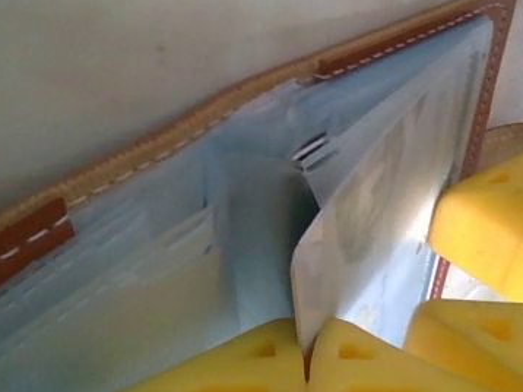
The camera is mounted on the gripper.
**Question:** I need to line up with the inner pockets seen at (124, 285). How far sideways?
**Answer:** 2.5 centimeters to the left.

